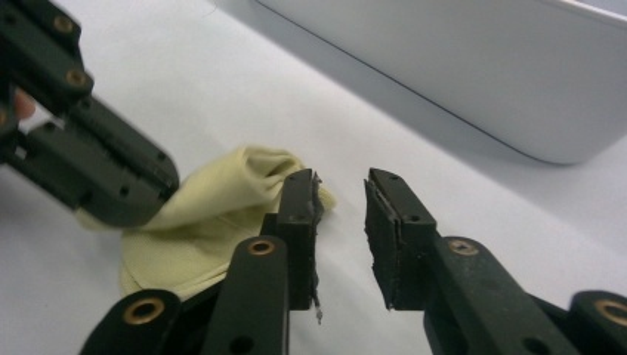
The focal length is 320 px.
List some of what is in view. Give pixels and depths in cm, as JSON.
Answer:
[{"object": "cloth", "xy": [215, 207], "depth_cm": 9.0}]

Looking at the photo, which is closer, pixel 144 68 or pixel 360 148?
pixel 360 148

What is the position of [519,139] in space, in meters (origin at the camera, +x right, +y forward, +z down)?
(0.109, 0.169, -0.020)

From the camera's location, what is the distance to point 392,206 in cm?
8.2

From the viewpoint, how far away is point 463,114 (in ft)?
0.609

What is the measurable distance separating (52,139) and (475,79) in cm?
17.8

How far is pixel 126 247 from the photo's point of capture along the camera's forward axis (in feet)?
0.413

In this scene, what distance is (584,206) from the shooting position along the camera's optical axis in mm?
158

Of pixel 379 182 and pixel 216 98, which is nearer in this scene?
pixel 379 182

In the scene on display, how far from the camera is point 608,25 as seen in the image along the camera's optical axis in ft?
0.370

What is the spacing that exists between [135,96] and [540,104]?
0.769ft

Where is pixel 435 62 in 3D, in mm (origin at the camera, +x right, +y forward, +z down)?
(68, 177, -63)

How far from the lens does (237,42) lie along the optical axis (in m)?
0.247

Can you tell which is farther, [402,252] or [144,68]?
[144,68]

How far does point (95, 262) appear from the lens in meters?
0.149

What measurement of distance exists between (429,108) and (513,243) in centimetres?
9.2

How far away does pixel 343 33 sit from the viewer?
0.713ft

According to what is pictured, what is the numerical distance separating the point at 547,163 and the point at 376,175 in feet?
0.436
